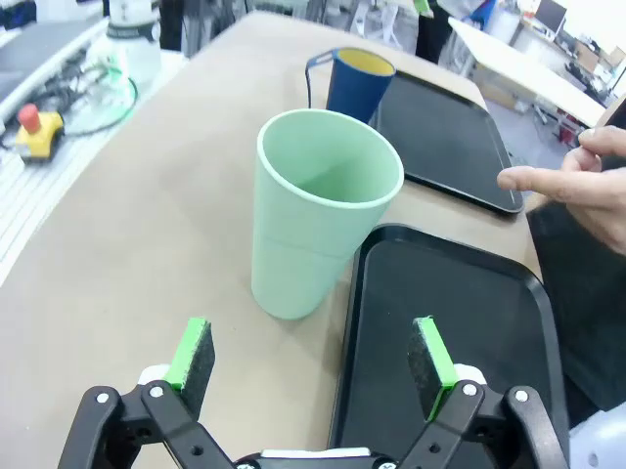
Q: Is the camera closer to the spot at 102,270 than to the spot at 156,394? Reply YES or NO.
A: NO
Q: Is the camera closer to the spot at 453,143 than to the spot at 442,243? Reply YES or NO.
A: NO
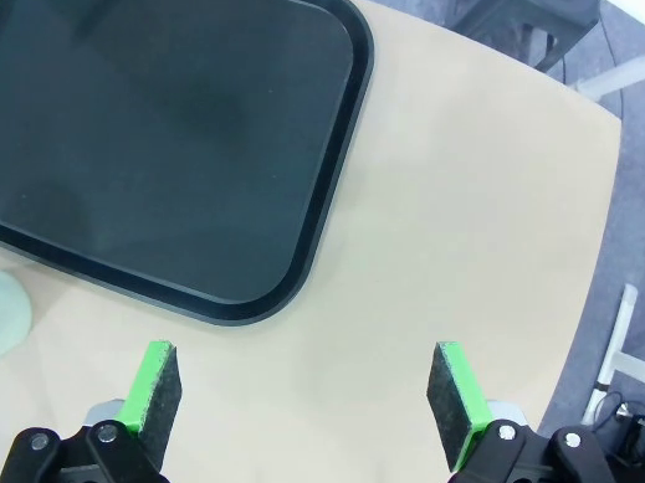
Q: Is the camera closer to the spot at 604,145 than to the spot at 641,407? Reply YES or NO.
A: YES
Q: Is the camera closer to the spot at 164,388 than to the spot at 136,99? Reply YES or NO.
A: YES
